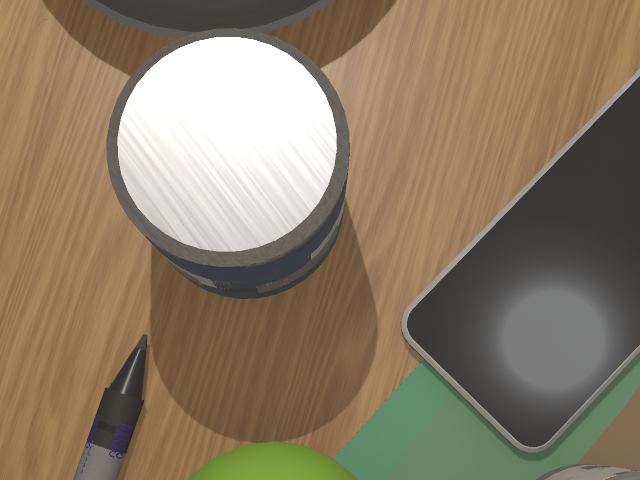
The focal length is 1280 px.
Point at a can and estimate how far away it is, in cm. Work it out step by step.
Position in the image: (232, 160)
Edge pixels: (107, 149), (347, 175)
Apparent size = √((347 - 107)² + (175 - 149)²) = 241 px
Physical size ≈ 7.3 cm
Depth = focal length × physical size / apparent size = 1280 × 7.3 / 241 = 38.8 cm
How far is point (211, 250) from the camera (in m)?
0.381
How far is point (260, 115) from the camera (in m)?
0.386
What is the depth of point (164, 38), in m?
0.503
